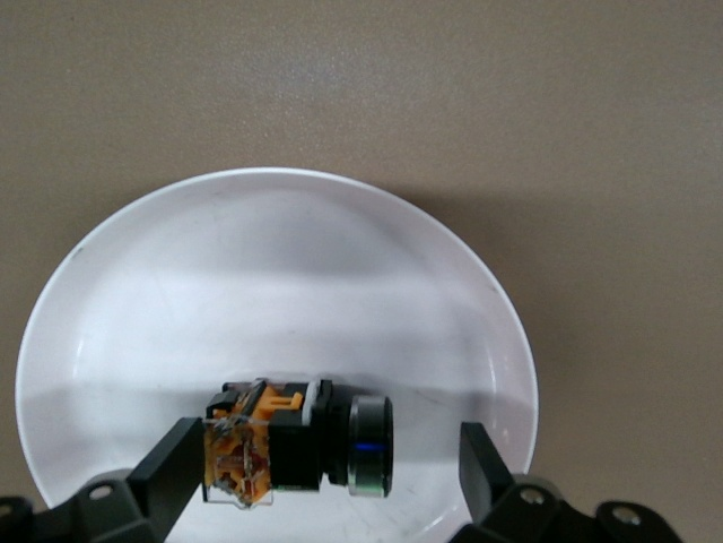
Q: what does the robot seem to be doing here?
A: it seems to be picking up a small electrical part from a plate or placing it there.
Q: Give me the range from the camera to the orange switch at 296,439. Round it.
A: 6 inches
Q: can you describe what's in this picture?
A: a black and orange switch-like part with a clear section sits over a white plate on a tan surface, with two black gripper fingers reaching in from the bottom.
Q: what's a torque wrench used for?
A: it's used to tighten bolts or nuts to a specific torque.
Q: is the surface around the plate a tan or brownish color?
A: yes, it's a plain tan-brown surface.
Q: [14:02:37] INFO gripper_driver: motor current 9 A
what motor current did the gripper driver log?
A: it logged a motor current of 9 A.
